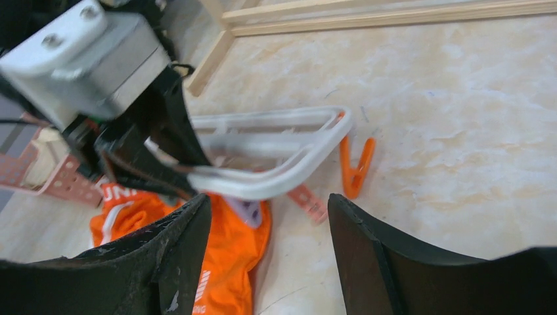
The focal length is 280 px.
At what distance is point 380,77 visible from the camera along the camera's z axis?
0.318m

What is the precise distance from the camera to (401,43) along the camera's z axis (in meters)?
0.327

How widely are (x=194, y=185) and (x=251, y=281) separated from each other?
0.378ft

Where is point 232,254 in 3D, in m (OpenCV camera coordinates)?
(-0.047, 0.096, 0.284)

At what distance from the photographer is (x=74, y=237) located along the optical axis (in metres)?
0.439

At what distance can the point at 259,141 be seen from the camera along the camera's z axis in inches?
9.62

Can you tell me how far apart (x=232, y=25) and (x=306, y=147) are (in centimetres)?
37.3

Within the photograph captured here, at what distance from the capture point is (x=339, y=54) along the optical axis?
0.365 meters

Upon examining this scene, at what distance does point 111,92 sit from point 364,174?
212mm

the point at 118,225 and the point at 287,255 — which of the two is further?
the point at 118,225

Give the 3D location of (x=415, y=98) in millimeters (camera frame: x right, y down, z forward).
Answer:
(138, -61, 286)

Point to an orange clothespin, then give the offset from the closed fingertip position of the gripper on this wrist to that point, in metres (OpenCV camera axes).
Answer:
[347, 172], offset (0.065, -0.009, 0.104)

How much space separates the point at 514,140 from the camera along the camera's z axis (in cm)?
22.7

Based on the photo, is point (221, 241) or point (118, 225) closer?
point (221, 241)

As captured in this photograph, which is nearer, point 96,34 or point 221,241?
point 96,34

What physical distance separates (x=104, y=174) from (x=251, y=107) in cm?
21.8

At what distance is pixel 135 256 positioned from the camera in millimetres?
70

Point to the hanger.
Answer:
(276, 180)

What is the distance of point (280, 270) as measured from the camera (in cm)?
26.5
